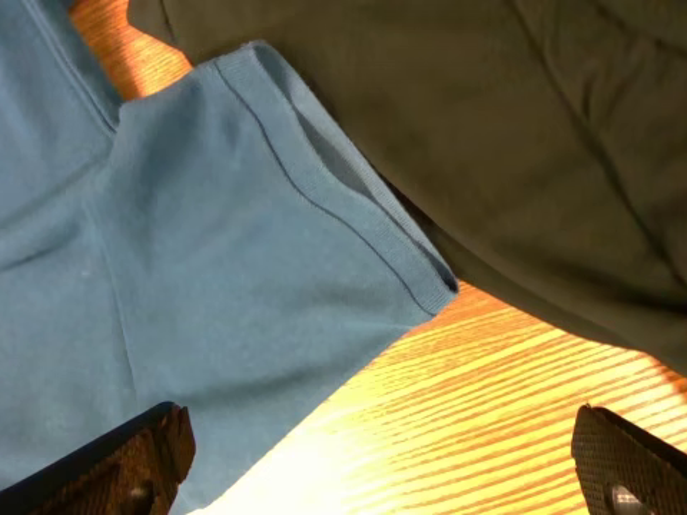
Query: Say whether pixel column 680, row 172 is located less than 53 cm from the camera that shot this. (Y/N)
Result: Y
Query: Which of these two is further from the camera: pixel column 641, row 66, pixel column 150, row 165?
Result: Pixel column 150, row 165
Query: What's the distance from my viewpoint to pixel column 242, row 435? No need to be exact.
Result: 28 cm
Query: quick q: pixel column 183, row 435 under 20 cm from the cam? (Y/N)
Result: Y
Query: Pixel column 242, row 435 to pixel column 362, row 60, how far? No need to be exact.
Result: 22 cm
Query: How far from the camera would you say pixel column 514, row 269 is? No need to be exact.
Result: 23 cm
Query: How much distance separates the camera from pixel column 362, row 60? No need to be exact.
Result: 23 cm
